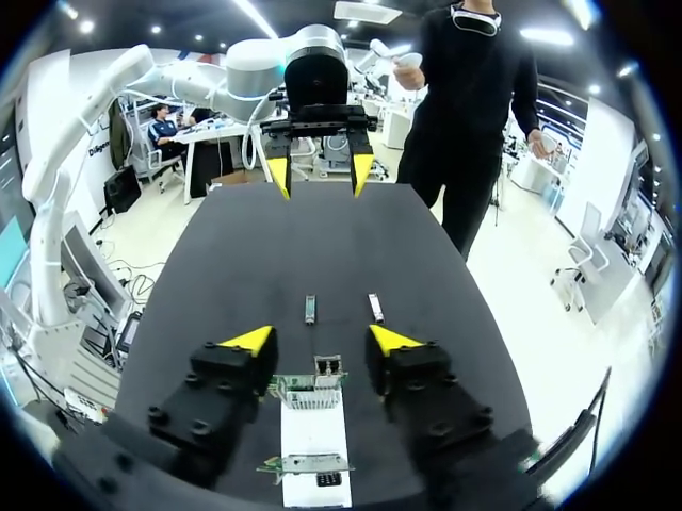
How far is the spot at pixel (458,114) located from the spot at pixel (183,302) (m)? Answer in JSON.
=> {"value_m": 0.90}
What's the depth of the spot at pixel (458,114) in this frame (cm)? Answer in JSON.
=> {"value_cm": 54}
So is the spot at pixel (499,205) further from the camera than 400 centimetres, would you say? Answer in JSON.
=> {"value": false}
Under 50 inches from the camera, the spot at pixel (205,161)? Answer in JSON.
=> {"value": false}
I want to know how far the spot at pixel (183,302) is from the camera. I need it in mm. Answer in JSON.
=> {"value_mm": 347}
